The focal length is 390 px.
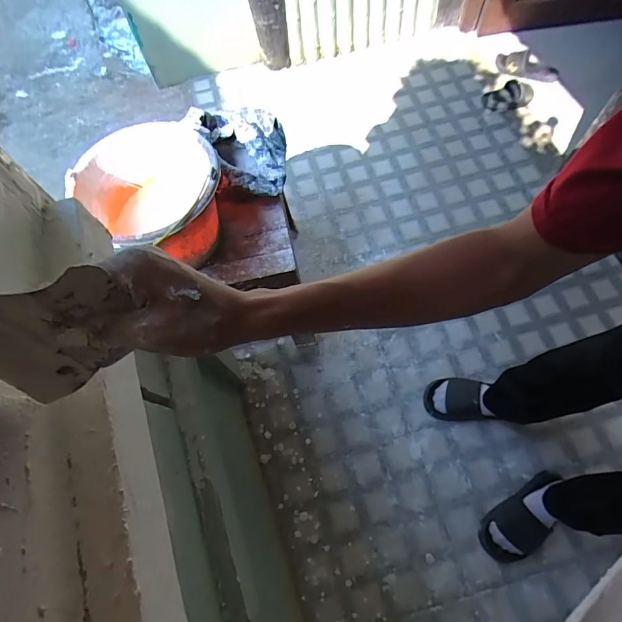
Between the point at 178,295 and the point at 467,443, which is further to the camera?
the point at 467,443

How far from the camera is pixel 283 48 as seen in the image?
1.499 metres

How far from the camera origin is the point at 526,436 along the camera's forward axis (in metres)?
1.095

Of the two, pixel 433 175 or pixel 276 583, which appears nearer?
pixel 276 583

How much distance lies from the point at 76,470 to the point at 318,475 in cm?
86.0

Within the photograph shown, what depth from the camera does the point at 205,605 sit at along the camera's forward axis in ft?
1.665

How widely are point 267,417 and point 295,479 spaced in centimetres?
18.9

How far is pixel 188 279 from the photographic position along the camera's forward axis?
257 millimetres

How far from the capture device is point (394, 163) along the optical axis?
1496mm

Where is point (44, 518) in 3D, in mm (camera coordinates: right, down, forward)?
(-191, 149, 278)

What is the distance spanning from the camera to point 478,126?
1507 mm

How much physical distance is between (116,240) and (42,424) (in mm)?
383

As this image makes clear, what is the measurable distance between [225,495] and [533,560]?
0.805 m

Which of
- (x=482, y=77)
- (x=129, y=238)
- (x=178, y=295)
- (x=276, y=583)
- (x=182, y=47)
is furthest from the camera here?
(x=482, y=77)

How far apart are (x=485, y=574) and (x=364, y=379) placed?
1.874 ft

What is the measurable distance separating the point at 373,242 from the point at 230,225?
649 millimetres

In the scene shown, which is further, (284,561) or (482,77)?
(482,77)

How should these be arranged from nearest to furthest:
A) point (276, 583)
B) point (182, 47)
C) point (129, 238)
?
point (129, 238) < point (276, 583) < point (182, 47)

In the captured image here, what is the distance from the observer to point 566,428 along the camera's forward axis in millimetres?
1095

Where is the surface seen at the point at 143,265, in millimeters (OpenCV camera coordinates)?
(-107, -29, 246)

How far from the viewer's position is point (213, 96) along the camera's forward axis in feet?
5.188

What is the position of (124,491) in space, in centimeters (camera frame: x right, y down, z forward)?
(-15.4, 14.9, 32.0)

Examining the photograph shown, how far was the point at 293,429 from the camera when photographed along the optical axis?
3.727 ft
